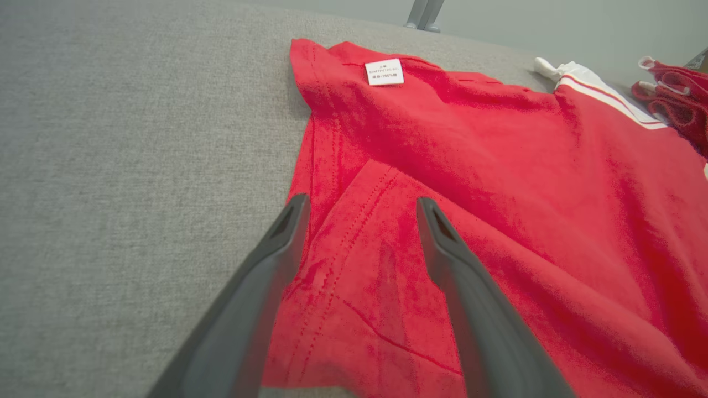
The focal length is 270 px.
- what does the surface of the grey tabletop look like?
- it has a fine, speckled grey texture, a bit like woven fabric.
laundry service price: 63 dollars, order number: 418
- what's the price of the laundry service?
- the laundry service costs 63 dollars.
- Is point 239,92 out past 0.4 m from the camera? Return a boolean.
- false
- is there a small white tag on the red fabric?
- yes, there is
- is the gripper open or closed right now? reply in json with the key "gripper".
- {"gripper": "open"}
